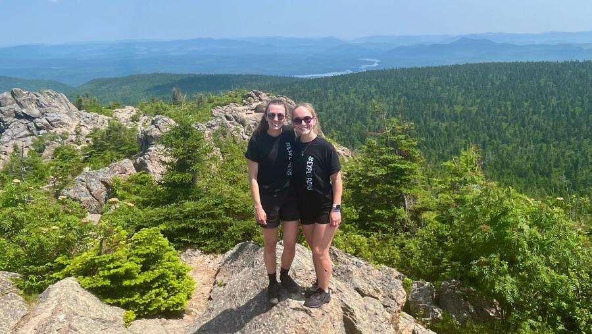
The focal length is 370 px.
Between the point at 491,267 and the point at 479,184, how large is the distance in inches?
101

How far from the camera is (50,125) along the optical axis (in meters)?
65.4

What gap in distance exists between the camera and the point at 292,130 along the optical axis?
481cm

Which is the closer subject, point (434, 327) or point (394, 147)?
point (434, 327)

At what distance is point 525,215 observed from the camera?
754 centimetres

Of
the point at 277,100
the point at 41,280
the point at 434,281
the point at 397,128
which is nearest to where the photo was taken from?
the point at 277,100

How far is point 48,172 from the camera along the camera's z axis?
32688 millimetres

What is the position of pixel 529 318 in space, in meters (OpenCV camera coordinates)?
(4.44, 2.87, 6.97)

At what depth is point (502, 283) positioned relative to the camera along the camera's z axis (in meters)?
6.69

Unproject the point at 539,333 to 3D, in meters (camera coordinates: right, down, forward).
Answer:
(4.45, 3.03, 6.72)

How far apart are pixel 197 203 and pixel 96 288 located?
167 inches

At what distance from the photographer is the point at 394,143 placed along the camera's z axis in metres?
16.3

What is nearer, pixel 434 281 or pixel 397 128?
pixel 434 281

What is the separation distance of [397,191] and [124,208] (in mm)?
10663

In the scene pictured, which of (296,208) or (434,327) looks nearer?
(296,208)

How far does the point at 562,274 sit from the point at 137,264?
307 inches

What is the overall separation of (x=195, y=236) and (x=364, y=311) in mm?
5440

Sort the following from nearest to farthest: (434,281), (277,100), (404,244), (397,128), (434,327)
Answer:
(277,100) → (434,327) → (434,281) → (404,244) → (397,128)

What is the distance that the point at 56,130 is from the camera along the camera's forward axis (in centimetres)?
6331

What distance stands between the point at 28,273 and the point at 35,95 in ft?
282

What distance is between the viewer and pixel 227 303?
6.00m

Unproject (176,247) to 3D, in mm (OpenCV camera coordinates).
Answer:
(-3149, 2116, 9680)

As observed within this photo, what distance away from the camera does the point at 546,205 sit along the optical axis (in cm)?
780
